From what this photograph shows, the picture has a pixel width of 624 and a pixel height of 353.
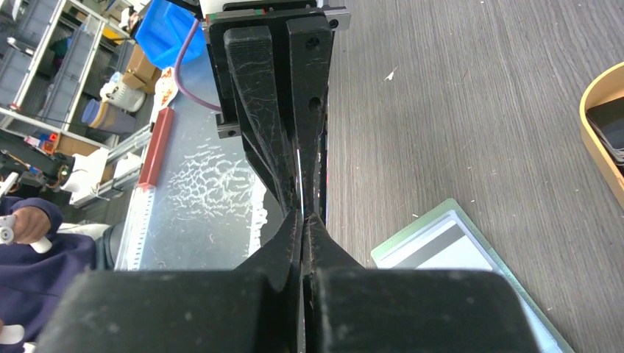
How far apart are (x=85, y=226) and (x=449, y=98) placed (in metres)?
1.170

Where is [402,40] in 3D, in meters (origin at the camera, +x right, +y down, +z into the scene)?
(0.126, -0.187, 0.422)

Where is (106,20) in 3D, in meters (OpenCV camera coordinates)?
(-2.411, -1.907, 3.758)

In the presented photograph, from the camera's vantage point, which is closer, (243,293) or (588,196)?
(243,293)

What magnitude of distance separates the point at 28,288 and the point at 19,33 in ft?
12.018

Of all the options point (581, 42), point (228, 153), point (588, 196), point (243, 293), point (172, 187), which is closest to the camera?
point (243, 293)

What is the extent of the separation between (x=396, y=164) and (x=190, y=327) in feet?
1.180

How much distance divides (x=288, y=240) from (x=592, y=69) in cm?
33.2

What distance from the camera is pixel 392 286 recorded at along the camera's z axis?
33mm

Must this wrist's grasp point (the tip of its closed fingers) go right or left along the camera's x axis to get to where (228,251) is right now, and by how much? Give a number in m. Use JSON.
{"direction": "left", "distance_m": 0.123}

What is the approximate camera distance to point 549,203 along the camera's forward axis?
26.7 cm

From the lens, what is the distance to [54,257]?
89.2cm

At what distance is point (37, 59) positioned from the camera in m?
3.224

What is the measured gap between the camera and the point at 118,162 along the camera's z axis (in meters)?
0.893

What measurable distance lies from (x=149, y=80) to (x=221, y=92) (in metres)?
3.724

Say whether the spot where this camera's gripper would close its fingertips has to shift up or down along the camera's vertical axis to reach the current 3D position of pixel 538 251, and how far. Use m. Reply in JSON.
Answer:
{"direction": "down", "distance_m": 0.041}

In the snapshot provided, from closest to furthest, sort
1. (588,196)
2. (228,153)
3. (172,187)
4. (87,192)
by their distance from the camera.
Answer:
(588,196)
(228,153)
(172,187)
(87,192)

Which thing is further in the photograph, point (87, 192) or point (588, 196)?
point (87, 192)

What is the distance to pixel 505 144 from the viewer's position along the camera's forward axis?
0.303 metres

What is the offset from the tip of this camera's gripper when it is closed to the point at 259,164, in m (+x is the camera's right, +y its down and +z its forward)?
(-0.031, -0.029, 0.076)

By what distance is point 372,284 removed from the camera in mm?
33

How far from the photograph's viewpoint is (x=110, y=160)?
0.931 metres

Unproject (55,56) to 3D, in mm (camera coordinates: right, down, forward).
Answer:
(-2747, -1344, 3421)

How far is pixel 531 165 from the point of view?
0.932 ft

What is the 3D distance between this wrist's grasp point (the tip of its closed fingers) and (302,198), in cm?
4.1

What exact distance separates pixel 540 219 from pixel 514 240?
0.027m

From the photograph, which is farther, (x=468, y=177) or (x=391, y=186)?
(x=391, y=186)
